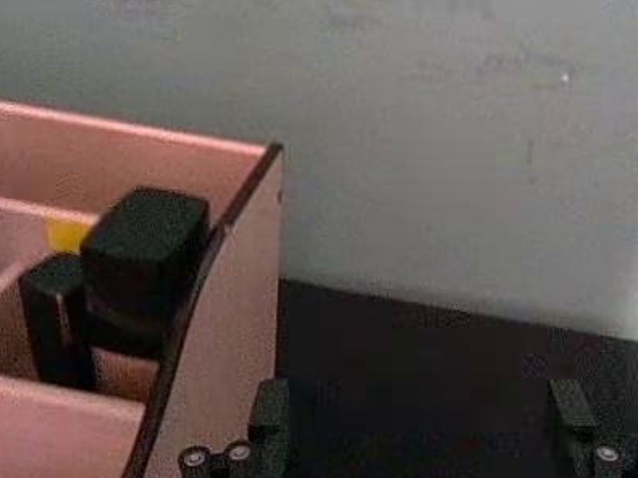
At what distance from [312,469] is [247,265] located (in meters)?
0.114

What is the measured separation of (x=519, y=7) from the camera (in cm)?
30.3

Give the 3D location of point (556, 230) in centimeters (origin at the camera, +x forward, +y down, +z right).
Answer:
(36.8, -0.5, 14.2)

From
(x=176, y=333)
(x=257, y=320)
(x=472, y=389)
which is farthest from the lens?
(x=472, y=389)

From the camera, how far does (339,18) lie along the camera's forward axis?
0.325m

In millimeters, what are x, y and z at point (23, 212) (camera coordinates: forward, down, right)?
(240, -10, -105)

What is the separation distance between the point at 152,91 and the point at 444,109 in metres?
0.168

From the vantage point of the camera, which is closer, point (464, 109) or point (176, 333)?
point (176, 333)

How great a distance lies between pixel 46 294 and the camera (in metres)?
0.209

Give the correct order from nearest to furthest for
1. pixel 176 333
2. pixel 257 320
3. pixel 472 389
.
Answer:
1. pixel 176 333
2. pixel 257 320
3. pixel 472 389

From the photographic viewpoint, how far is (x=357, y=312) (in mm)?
391

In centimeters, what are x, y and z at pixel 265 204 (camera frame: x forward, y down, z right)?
(25.4, -1.4, -2.0)

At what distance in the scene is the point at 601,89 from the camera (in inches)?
12.47

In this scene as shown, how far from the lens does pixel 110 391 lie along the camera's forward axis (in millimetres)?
221

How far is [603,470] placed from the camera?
0.424 feet

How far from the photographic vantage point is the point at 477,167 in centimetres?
35.7

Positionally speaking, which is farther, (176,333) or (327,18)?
(327,18)

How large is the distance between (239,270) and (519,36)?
189 millimetres

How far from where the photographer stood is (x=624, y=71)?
309 millimetres

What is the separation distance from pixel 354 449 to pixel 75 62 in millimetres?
263

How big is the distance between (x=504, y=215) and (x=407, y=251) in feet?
0.213

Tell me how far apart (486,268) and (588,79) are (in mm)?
133
